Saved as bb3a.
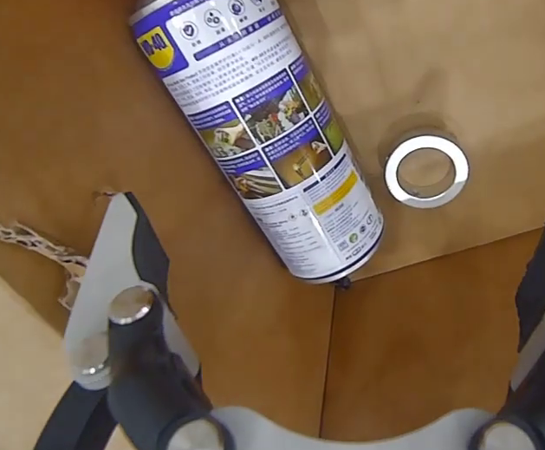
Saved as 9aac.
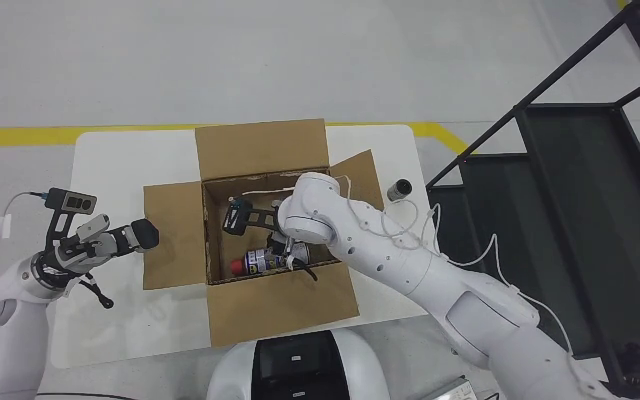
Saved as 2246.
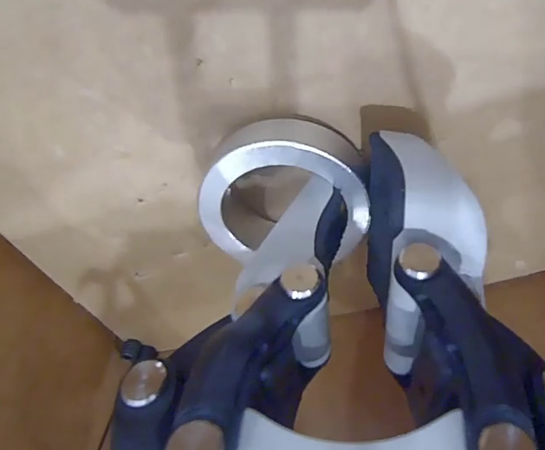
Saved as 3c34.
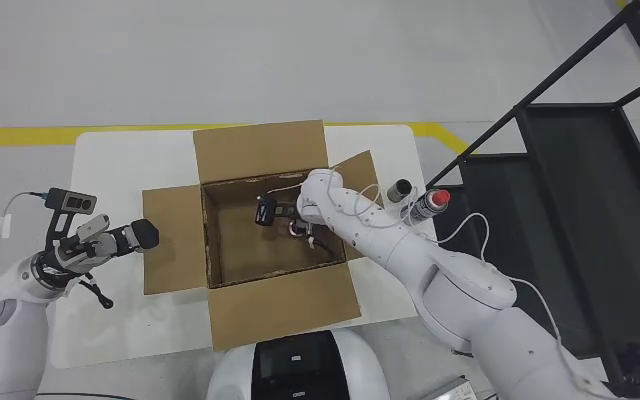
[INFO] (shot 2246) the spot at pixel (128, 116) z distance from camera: 12.4 centimeters
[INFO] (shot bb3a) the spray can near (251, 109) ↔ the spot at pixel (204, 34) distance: 3.4 centimeters
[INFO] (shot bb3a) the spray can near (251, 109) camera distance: 17.6 centimeters
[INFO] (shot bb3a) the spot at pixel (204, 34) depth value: 16.0 centimeters
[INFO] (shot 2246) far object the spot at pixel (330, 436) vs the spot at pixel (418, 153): the spot at pixel (330, 436)
